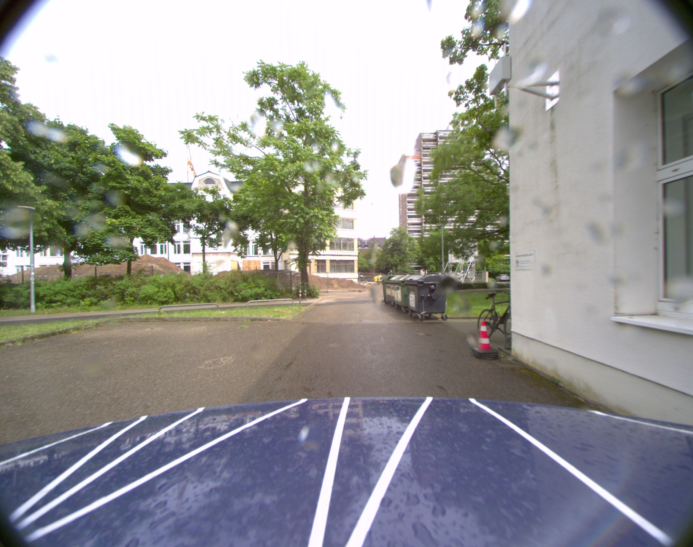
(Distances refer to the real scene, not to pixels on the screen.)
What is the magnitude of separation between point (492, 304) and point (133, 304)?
18.6m

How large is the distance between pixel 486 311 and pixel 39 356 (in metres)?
13.4

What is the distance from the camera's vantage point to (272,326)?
769 centimetres

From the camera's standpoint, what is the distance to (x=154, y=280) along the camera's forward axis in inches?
509

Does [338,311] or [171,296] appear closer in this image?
[338,311]

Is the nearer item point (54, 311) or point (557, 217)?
point (557, 217)

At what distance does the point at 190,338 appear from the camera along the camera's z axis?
6.40m

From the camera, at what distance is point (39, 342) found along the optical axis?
599 centimetres

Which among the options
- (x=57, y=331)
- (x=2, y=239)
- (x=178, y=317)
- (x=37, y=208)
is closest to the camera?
(x=57, y=331)

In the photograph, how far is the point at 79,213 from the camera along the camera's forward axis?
13.4 meters

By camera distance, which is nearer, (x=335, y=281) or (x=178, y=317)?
(x=178, y=317)

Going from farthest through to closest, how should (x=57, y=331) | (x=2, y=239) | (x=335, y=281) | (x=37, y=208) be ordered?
(x=335, y=281) > (x=2, y=239) > (x=37, y=208) > (x=57, y=331)

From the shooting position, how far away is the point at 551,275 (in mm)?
3124

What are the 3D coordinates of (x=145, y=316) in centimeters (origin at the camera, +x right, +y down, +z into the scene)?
(-843, 168, 1015)

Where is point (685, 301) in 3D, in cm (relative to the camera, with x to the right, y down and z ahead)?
(335, 25, 242)

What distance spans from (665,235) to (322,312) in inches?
375

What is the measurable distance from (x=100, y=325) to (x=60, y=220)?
8.68 meters

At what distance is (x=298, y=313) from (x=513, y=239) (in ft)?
25.6

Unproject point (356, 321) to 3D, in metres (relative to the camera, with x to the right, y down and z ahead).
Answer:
(0.32, 1.73, 9.27)

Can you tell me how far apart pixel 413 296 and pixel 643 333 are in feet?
17.4

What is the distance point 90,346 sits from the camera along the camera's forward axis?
5.87 m

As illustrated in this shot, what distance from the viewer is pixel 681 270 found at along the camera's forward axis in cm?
243

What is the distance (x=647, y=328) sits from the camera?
2356 mm
